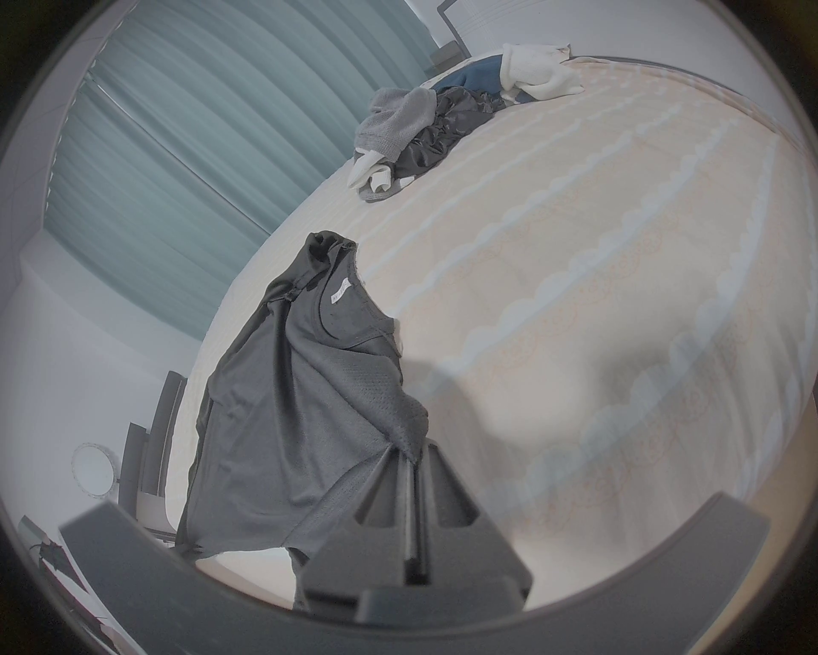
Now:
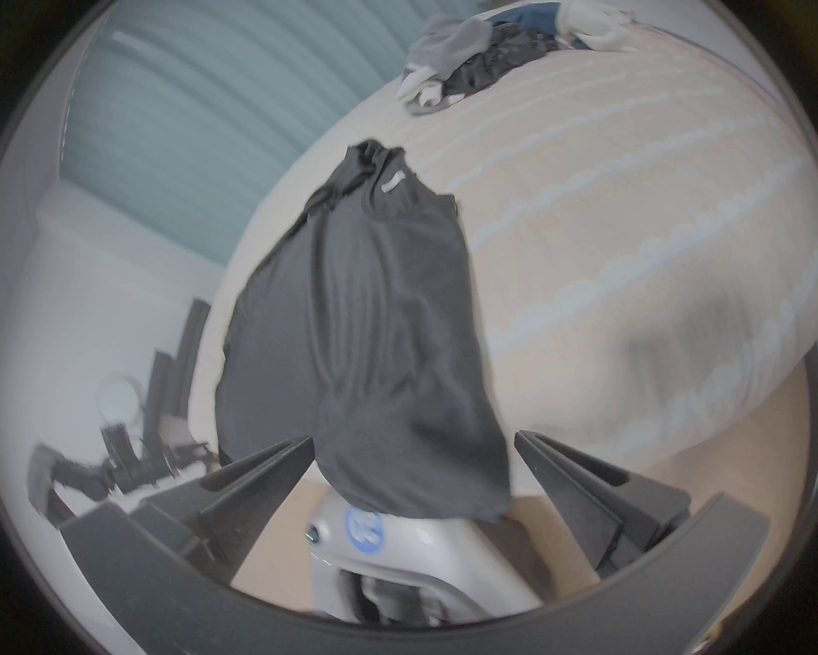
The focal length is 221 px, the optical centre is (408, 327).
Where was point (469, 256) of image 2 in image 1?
[423, 407]
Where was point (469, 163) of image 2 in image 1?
[421, 269]
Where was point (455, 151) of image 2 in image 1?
[407, 250]
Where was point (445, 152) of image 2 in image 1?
[397, 250]
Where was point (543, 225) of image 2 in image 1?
[509, 366]
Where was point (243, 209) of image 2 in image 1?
[220, 280]
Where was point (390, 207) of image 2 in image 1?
[341, 322]
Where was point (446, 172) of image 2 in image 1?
[397, 279]
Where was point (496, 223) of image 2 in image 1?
[453, 361]
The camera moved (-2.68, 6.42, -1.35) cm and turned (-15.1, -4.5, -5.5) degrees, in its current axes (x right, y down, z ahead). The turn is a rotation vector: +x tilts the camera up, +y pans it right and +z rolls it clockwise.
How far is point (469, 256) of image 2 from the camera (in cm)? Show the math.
Match in image 1: (423, 407)
Lens distortion: small
With the camera's turn undone = (423, 407) rotated by (15.1, 4.5, 5.5) degrees = (435, 348)
Shift in y = 348 - 256 = 92 px
Pixels from centre = 348 - 327 = 21 px
Depth = (focal length * move down - pixels from centre * move ahead) / shift = (221 * 6.42 - 21 * (-1.35)) / 92 = (1418.82 - (-28.35)) / 92 = 1447.17 / 92 = 15.7 cm
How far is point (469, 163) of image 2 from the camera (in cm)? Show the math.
Match in image 1: (421, 269)
Lens distortion: too large to triangulate
Depth by eye ≈ 18.2 cm
